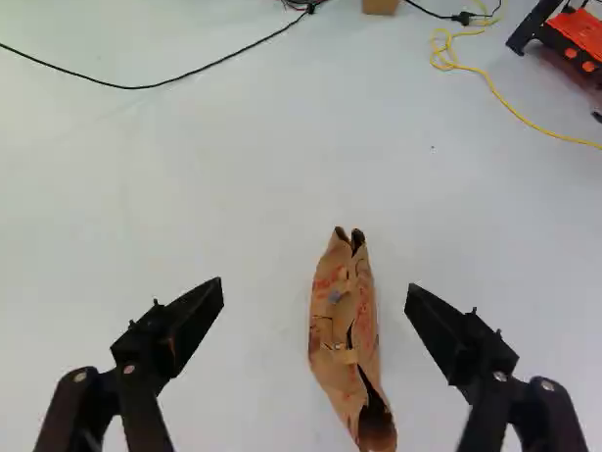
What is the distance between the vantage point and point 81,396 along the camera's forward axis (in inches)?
3.67

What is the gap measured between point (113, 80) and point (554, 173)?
2077 mm

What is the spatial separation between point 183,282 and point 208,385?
0.321 meters

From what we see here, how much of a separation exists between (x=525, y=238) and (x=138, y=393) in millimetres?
1118

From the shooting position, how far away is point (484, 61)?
1.206 m

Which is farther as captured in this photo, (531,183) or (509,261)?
(531,183)

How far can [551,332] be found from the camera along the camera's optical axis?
25.92 inches

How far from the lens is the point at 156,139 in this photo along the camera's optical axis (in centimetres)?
104.7

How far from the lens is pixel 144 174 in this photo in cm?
97.4

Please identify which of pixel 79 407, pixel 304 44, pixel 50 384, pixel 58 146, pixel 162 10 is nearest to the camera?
pixel 79 407

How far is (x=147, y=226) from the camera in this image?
87.5 centimetres

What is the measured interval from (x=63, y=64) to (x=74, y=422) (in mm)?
1953

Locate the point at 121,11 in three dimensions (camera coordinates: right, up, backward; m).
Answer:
(-1.118, 1.340, -1.500)

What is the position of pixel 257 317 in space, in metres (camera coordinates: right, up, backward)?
(-0.135, -0.287, -0.730)

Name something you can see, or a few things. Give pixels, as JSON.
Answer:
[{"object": "black cable", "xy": [139, 87]}, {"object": "bag", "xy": [346, 333]}]

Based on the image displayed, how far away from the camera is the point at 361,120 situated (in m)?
1.057

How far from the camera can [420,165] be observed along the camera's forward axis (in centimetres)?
94.2

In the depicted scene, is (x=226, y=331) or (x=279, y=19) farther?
(x=279, y=19)
